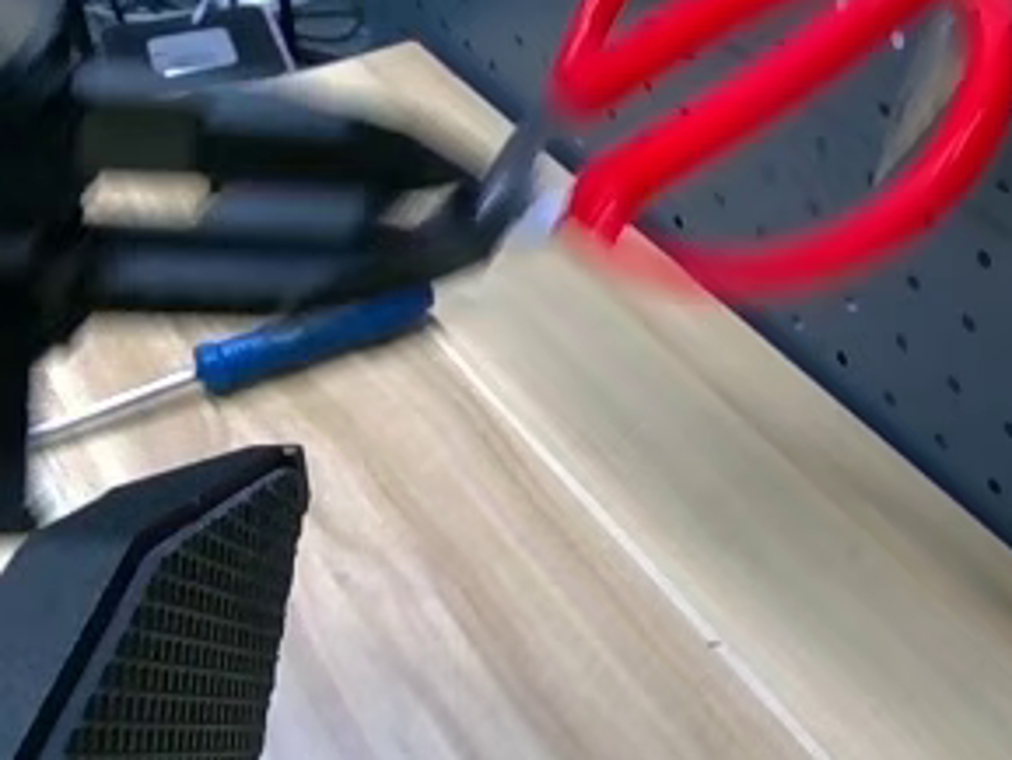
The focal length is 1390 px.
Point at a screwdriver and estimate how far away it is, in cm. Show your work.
Location: (229, 362)
Opposite edges: (94, 404), (430, 305)
Apparent size = sqrt((430 - 94)^2 + (404 - 305)^2) = 350 px
Real size ≈ 12.0 cm
Depth = focal length * real size / apparent size = 1390 * 12.0 / 350 = 47.7 cm
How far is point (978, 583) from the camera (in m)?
0.410
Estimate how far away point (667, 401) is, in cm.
47.3
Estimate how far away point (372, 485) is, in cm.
44.3
